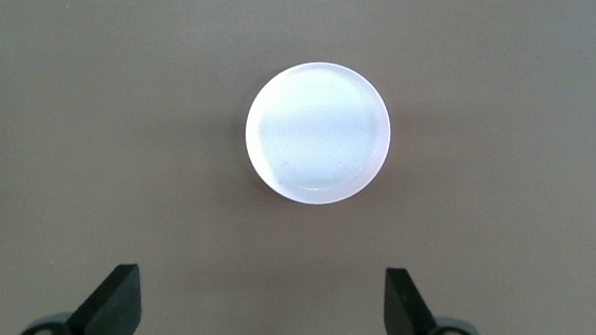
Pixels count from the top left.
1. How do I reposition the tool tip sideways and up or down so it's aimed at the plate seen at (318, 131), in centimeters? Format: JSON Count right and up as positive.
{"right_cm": 5, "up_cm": 1}
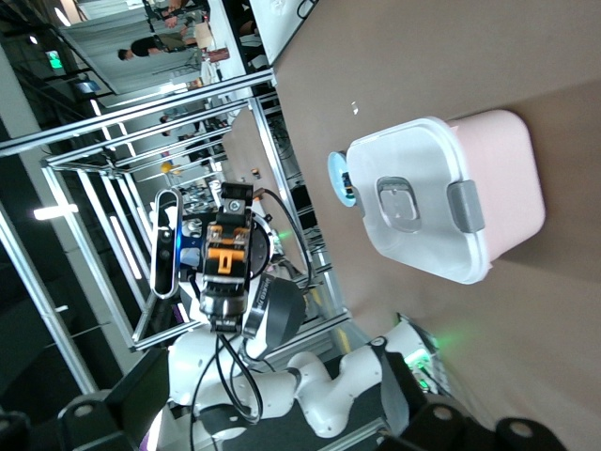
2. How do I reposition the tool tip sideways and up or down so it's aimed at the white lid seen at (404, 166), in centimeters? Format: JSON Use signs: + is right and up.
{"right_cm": 17, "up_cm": 11}
